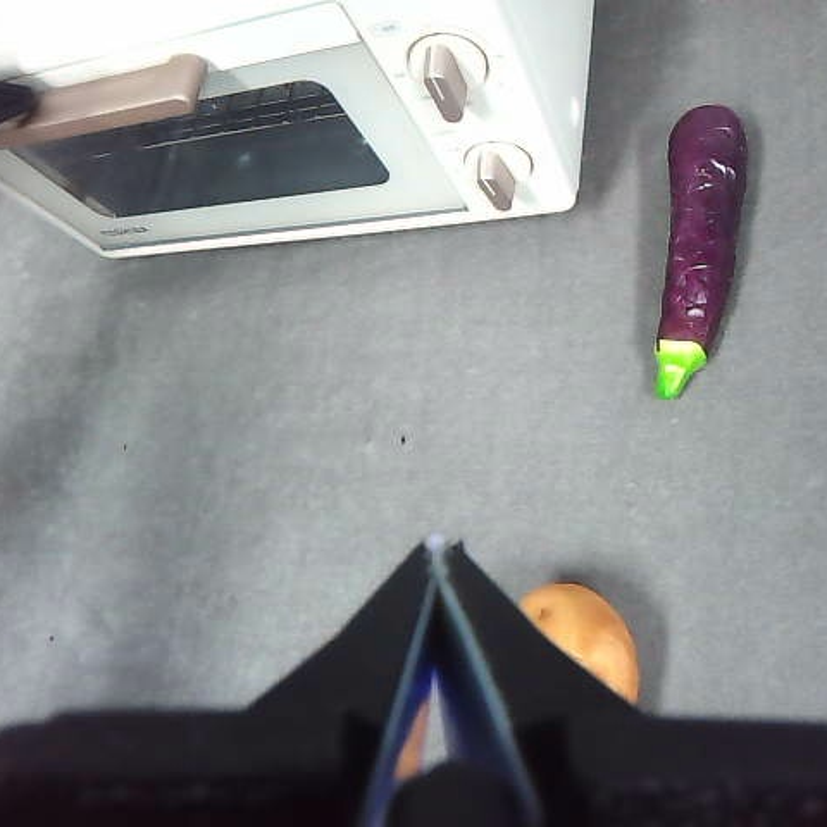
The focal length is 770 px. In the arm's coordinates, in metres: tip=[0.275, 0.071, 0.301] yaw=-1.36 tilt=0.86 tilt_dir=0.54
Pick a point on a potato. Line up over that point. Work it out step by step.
Potato: pixel (586, 636)
Spot straight below the gripper: (644, 697)
Gap right in the picture ≈ -0.017 m
Gap up in the picture ≈ 0.022 m
Picture right, in the arm's axes = (cos(yaw), sin(yaw)) = (cos(-1.36), sin(-1.36)) = (0.209, -0.978)
Picture up, in the arm's axes = (-sin(yaw), cos(yaw)) = (0.978, 0.209)
Move = gap right · picture right + gap up · picture up = -0.017 · (0.209, -0.978) + 0.022 · (0.978, 0.209) = (0.018, 0.021) m
Target = tip + move = (0.275, 0.071) + (0.018, 0.021) = (0.293, 0.092) m
Distance to move = √(0.018² + 0.021²) = 0.028 m
Lined up before the move (within 0.02 m)? 0.028 ≥ 0.02, so no
